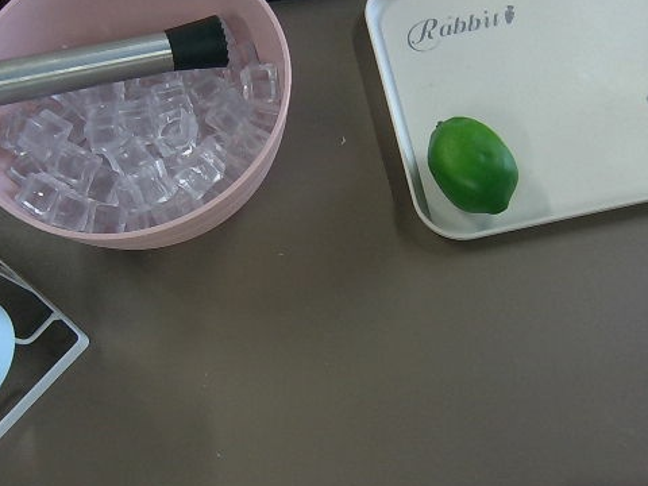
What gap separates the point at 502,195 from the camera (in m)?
0.400

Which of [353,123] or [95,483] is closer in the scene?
[95,483]

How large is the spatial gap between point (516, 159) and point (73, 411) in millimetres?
344

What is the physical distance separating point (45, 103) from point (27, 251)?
11.2cm

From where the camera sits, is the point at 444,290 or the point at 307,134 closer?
the point at 444,290

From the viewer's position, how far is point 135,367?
1.352ft

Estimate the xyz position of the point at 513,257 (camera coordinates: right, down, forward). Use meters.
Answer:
(0.128, 0.010, 0.423)

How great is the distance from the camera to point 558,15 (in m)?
0.482

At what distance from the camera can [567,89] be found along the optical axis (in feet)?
1.512

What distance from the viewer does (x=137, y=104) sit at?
0.400 meters

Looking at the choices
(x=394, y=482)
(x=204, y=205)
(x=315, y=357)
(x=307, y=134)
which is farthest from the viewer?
(x=307, y=134)

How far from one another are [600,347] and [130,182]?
311 millimetres

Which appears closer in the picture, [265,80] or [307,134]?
[265,80]

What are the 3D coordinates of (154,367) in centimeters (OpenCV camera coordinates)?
(-11.1, 8.2, 41.1)

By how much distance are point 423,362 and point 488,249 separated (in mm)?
90

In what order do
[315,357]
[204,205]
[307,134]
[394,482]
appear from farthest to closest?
[307,134], [315,357], [394,482], [204,205]

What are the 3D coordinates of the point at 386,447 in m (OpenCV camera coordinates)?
(0.039, 0.128, 0.386)

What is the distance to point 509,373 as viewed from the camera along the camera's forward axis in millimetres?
397

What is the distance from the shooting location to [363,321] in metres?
0.414

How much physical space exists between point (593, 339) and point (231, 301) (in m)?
0.239

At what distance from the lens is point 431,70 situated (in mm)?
472

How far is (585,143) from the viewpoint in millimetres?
445

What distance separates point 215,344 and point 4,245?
0.557ft
